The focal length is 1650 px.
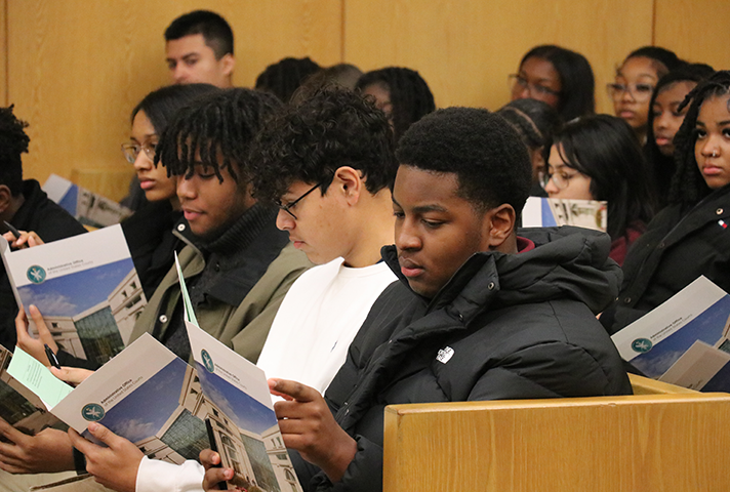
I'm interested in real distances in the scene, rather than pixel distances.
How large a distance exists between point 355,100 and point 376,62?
20.7 ft

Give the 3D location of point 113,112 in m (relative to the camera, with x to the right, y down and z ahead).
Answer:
(-1.47, -0.78, 9.63)

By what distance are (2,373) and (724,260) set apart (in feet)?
6.66

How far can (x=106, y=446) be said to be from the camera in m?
3.24

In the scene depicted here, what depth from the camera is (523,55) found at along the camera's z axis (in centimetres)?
1052

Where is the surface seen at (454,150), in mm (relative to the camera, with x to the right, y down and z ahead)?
(153, -164, 2814)

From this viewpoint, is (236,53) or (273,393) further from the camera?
(236,53)

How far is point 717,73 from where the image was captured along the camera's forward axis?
496 cm

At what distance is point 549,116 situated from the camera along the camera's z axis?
7469mm

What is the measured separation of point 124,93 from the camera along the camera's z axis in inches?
380

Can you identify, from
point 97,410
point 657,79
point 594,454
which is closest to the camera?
point 594,454

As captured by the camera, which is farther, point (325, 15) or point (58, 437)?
point (325, 15)

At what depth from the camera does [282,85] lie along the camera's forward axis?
347 inches

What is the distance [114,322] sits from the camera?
4945 mm

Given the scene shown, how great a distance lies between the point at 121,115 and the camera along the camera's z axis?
9.67 meters

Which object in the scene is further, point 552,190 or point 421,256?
point 552,190

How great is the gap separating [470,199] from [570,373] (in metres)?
0.40

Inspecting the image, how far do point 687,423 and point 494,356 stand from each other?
33 centimetres

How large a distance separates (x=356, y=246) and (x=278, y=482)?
127cm

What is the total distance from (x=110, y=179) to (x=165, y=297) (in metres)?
4.62

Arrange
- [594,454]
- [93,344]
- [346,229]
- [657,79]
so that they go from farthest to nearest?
1. [657,79]
2. [93,344]
3. [346,229]
4. [594,454]

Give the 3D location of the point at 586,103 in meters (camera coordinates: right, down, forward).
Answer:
(1.21, -0.78, 9.00)
